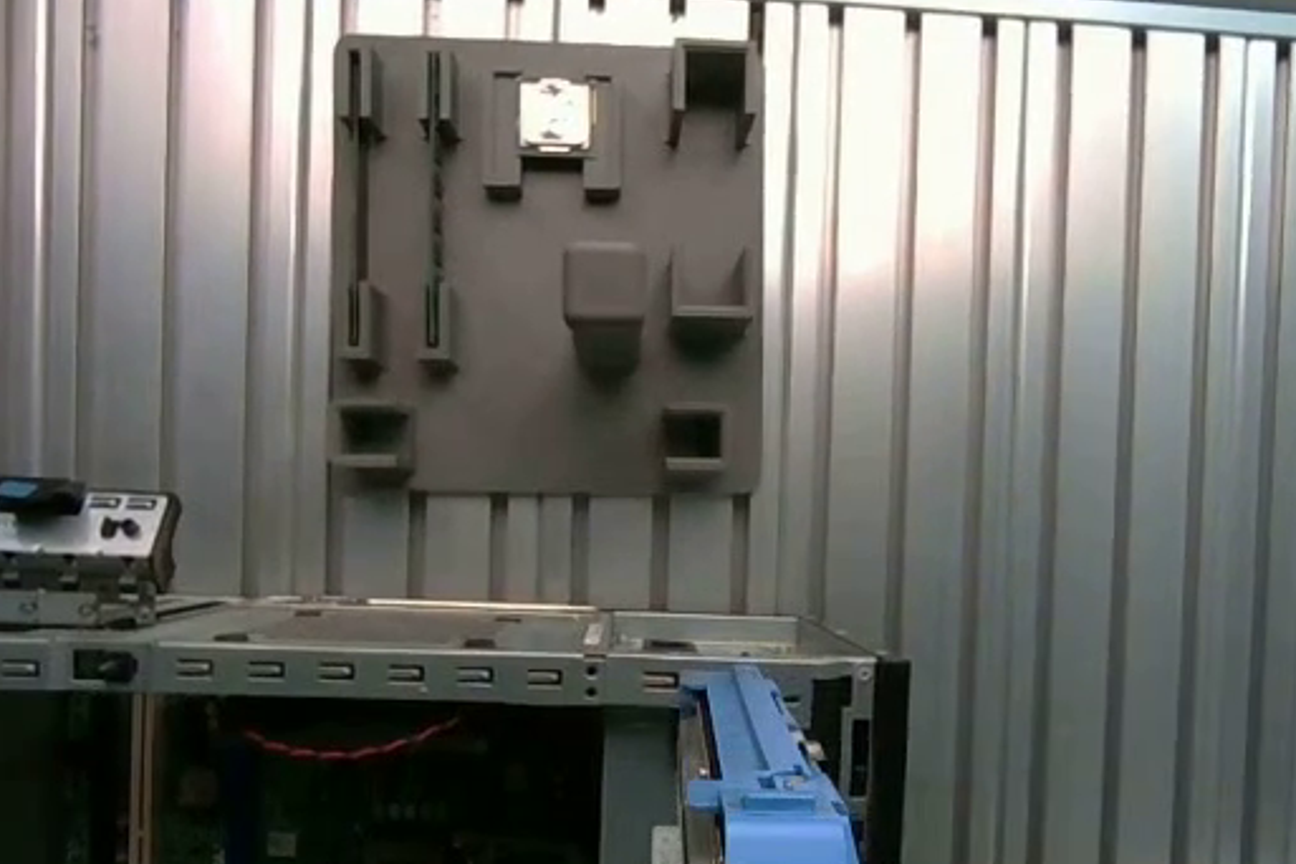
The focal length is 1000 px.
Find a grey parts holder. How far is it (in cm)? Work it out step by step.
Pixel: (549, 203)
Opposite edges: (546, 44), (546, 491)
Apparent size = 491 - 44 = 447 px
Physical size ≈ 21.7 cm
Depth = focal length · physical size / apparent size = 1000 · 21.7 / 447 = 48.5 cm
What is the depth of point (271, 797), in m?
0.469
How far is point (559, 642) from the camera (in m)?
0.350
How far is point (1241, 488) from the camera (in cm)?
52.3
